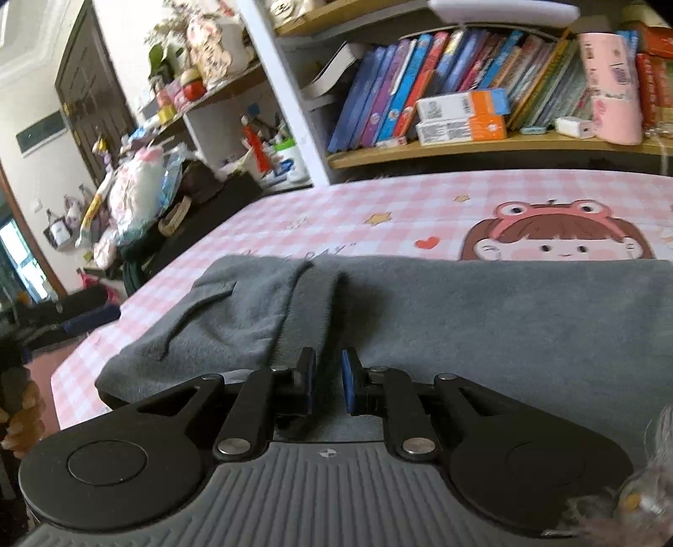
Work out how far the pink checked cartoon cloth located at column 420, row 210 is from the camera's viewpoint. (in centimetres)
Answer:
That's 36.1 cm.
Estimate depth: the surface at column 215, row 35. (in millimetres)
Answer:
449 mm from the camera.
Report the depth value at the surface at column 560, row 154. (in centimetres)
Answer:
It's about 34.8 cm away.
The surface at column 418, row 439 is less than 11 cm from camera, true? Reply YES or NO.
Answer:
YES
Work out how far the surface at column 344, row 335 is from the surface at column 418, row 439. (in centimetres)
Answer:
Just about 14.0 cm.
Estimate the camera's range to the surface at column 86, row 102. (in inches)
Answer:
Somewhere near 53.6 in.
